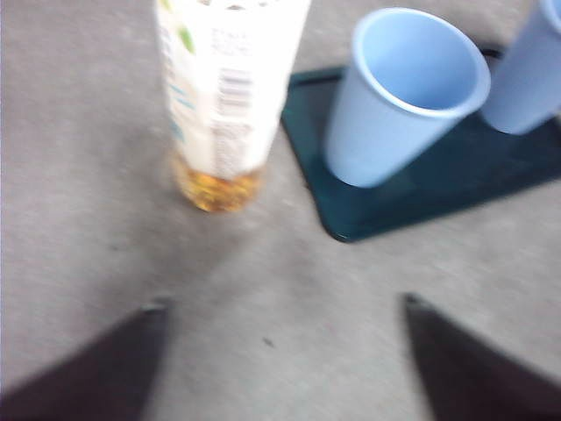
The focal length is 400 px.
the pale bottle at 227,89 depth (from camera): 193mm
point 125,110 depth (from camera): 327mm
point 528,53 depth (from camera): 321mm
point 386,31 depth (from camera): 261mm
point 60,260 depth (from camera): 270mm
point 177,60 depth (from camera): 183mm
